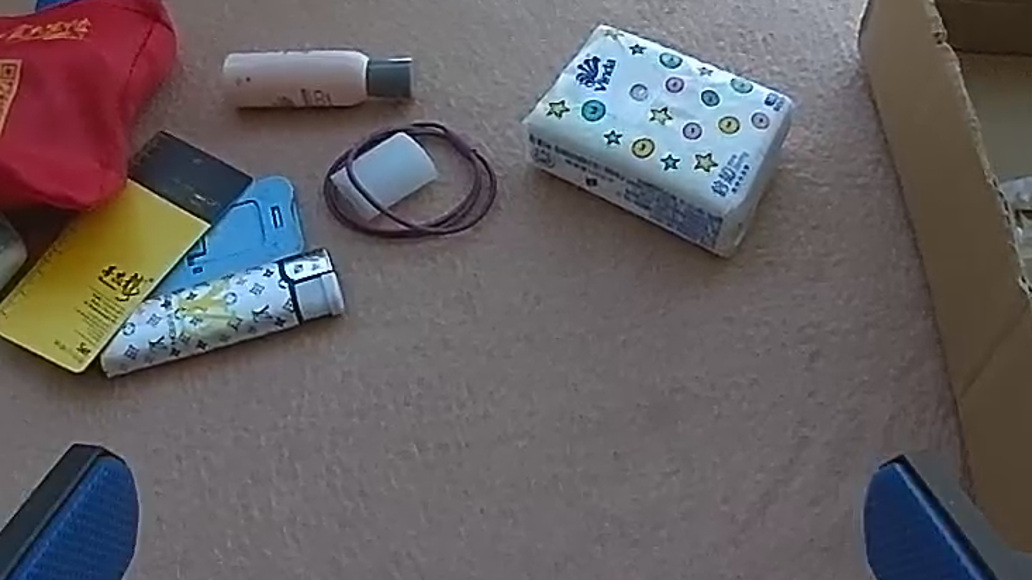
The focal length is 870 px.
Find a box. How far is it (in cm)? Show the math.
Position in the image: (676, 138)
Opposite edges: (556, 79), (766, 182)
Size in the image = sqrt((766 - 556)^2 + (182 - 79)^2) = 234 px
Actual size ≈ 7.6 cm
Depth = focal length * actual size / size in the image = 870 * 7.6 / 234 = 28.3 cm
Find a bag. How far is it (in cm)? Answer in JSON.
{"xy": [27, 113], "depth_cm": 26.5}
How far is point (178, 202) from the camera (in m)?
0.291
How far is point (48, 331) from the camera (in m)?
0.260
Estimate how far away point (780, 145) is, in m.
0.275
